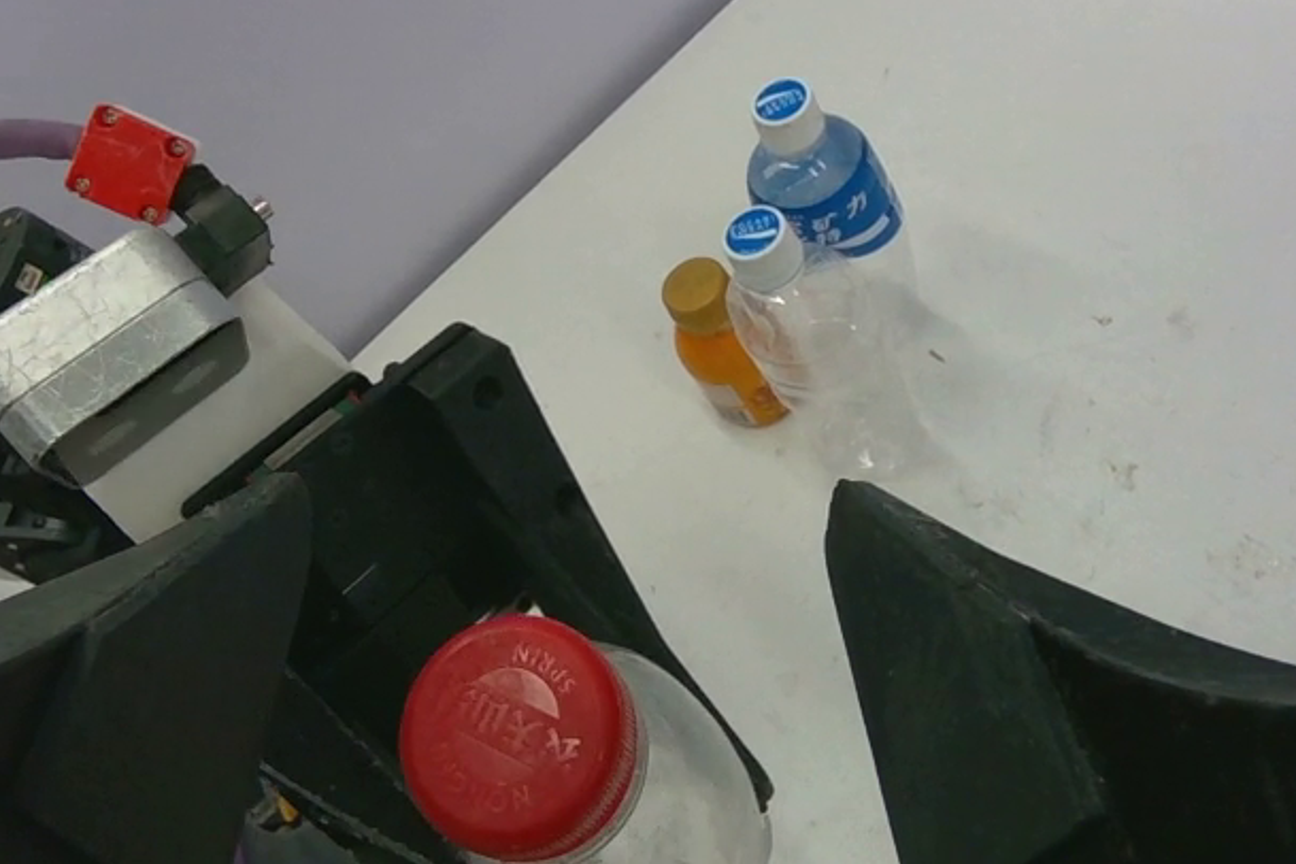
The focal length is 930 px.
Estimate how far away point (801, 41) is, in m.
0.765
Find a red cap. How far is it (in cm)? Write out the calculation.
Location: (520, 711)
Edges: (401, 738), (637, 738)
Size in pixels = 637 − 401 = 236 px
Physical size ≈ 3.2 cm
Depth = focal length × physical size ÷ size in pixels = 930 × 3.2 ÷ 236 = 12.6 cm
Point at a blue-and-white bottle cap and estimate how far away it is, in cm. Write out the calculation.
Location: (762, 250)
Edges: (737, 215), (783, 284)
Size in pixels = √((783 − 737)² + (284 − 215)²) = 83 px
Physical size ≈ 3.6 cm
Depth = focal length × physical size ÷ size in pixels = 930 × 3.6 ÷ 83 = 40.3 cm
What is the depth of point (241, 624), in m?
0.120
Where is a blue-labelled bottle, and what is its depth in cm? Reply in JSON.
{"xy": [820, 181], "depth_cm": 45.7}
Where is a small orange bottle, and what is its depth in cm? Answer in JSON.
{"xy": [694, 288], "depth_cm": 52.5}
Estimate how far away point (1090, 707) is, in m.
0.074
